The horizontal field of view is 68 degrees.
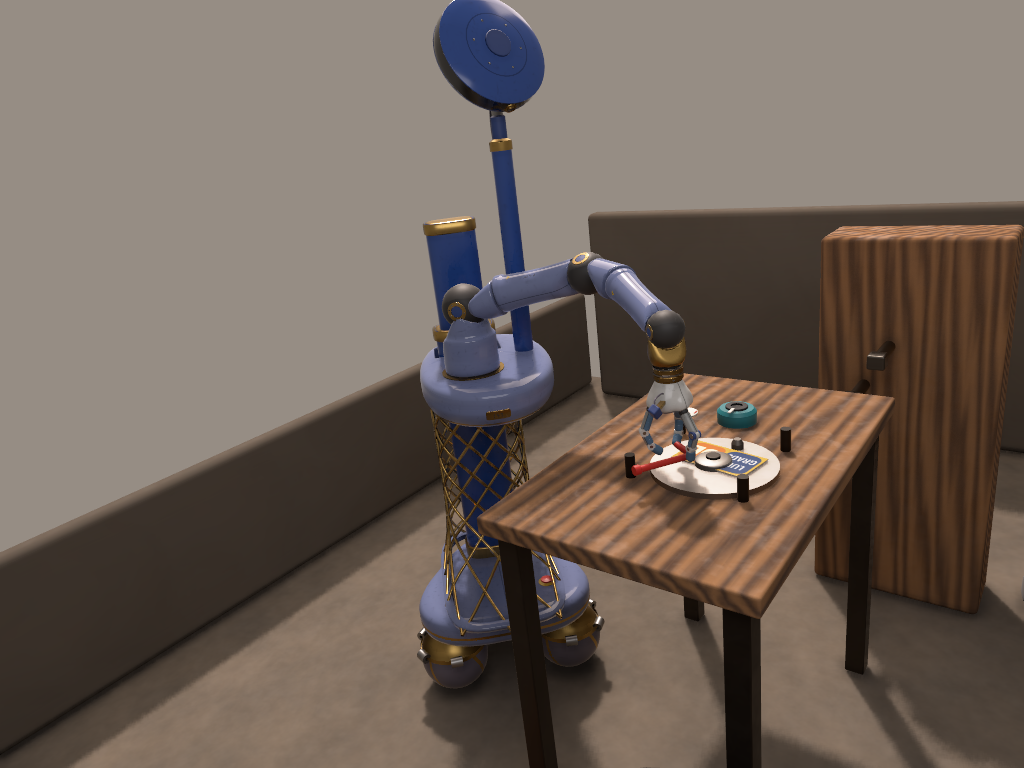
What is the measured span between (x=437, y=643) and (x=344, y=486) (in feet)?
3.449

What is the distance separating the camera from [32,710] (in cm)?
215.3

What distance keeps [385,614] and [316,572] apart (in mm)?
432

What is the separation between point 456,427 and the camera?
208.6 cm

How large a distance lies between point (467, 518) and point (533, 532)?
0.779 metres

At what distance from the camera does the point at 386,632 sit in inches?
95.96

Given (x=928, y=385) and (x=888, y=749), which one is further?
(x=928, y=385)

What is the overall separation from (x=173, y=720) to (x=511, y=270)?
1605 mm

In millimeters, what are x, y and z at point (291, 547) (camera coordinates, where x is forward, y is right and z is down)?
(2812, -821, 609)

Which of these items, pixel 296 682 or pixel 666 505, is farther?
pixel 296 682

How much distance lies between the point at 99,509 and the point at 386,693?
102.2 cm

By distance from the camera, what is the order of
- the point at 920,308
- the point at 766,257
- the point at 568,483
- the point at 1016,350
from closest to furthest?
1. the point at 568,483
2. the point at 920,308
3. the point at 1016,350
4. the point at 766,257

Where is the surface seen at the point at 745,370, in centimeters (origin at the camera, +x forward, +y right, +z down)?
(364.7, 112.8, -6.5)

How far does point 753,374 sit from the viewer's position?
362.9 cm

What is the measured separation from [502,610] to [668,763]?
1.814 ft

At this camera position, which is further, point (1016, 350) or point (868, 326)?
point (1016, 350)

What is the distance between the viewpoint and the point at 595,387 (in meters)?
4.345

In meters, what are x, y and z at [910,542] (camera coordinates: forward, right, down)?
(2.230, 1.177, 0.468)

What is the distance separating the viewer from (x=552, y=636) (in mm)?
2107

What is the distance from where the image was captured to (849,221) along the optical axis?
3.142m

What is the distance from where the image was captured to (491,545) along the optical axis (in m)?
2.301

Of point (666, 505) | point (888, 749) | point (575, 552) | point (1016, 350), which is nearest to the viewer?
point (575, 552)

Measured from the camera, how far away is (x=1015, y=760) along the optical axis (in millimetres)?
1728
